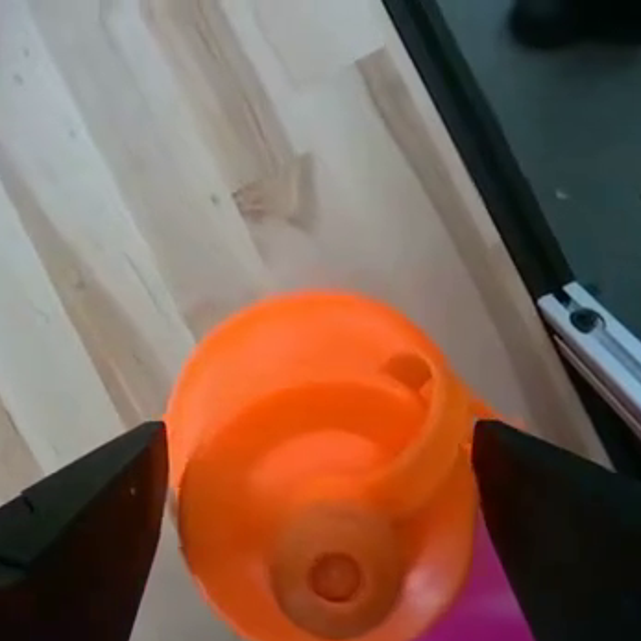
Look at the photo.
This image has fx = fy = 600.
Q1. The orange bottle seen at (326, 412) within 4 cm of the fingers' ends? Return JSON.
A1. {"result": true}

